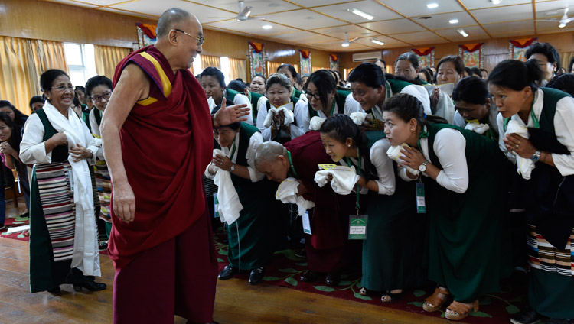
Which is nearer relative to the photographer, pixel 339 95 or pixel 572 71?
pixel 339 95

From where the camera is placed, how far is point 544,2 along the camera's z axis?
7.48 metres

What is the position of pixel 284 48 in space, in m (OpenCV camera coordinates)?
(-0.08, -3.50, 12.05)

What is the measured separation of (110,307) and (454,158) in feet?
6.86

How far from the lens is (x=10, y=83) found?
18.3 feet

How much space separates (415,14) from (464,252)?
7.54 m

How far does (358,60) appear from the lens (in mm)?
14914

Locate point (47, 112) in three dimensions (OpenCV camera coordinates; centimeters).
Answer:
(-150, -31, 244)

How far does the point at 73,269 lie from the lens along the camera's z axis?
8.42ft

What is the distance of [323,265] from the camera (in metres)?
2.44

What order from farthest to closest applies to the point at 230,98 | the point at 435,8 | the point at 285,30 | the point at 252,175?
the point at 285,30
the point at 435,8
the point at 230,98
the point at 252,175

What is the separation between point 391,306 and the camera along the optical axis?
2.11m

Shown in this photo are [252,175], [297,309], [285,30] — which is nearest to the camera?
[297,309]

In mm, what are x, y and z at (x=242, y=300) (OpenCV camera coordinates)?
(-261, 823, 2316)

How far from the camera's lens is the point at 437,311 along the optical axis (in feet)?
6.66

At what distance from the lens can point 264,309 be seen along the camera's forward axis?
2189mm

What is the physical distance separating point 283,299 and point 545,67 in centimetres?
224

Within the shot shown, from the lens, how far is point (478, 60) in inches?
500

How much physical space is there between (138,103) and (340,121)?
41.4 inches

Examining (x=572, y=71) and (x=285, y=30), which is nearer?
(x=572, y=71)

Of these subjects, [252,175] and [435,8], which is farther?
[435,8]

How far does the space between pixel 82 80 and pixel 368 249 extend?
6344 mm

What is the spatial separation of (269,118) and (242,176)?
684 mm
